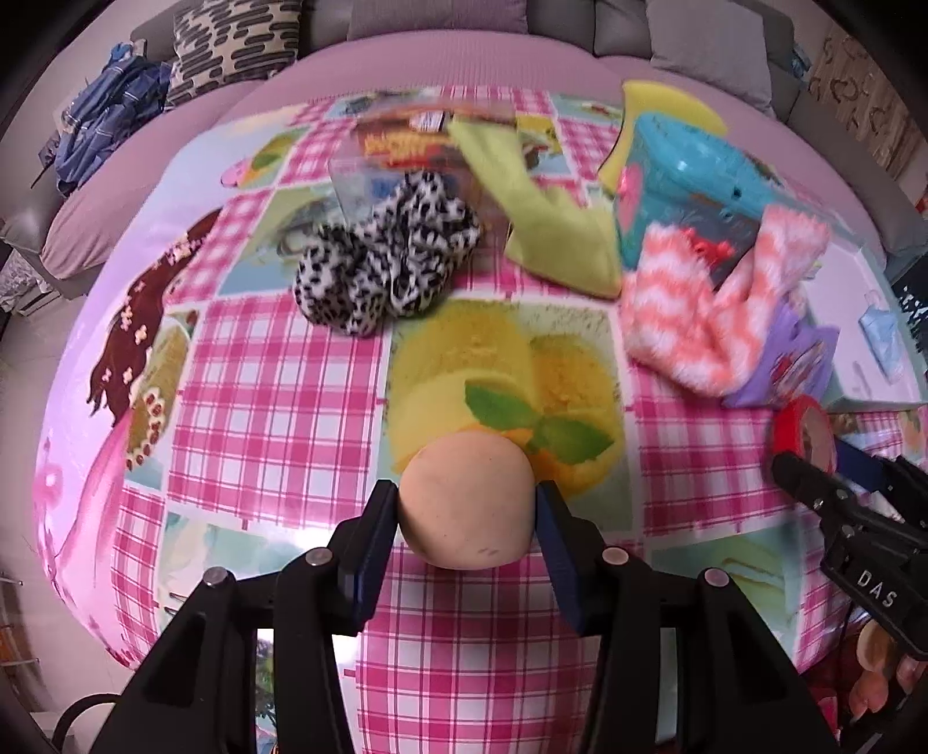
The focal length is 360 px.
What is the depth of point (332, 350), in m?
0.170
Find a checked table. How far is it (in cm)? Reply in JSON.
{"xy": [278, 382], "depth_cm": 16.4}
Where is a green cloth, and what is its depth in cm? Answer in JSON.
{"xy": [545, 220], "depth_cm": 14.0}
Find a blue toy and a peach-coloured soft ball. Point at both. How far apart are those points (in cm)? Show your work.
Blue toy: pixel (689, 180), depth ≈ 11.5 cm
Peach-coloured soft ball: pixel (467, 501), depth ≈ 10.6 cm
Difference in the image plane ≈ 16.7 cm
Depth difference = 11.5 - 10.6 = 0.9 cm
Distance = sqrt(difference in the image plane^2 + depth difference^2) = sqrt(16.7^2 + 0.9^2) = 16.7 cm
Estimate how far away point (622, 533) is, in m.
0.138
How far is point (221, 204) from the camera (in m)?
0.224
